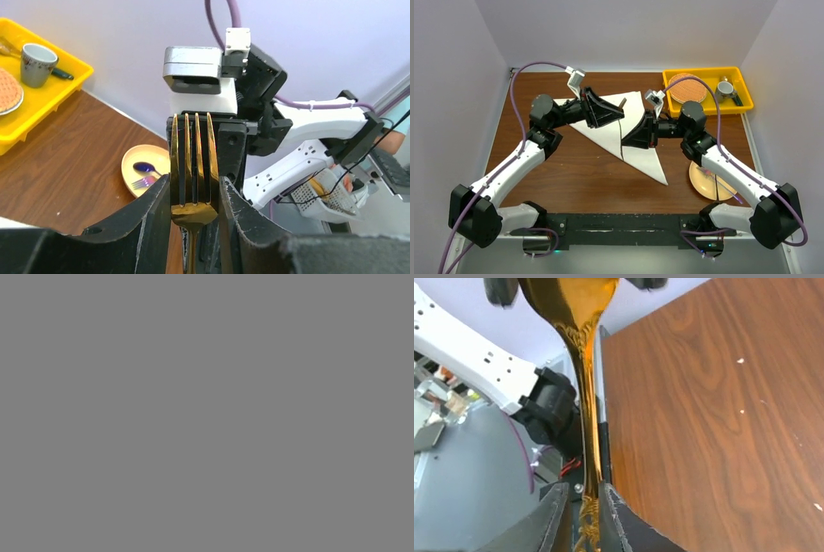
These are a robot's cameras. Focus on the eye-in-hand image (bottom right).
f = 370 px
Is the fork at x=584, y=333 less than 0.029 metres away from the gripper tips or not? (Y/N)

N

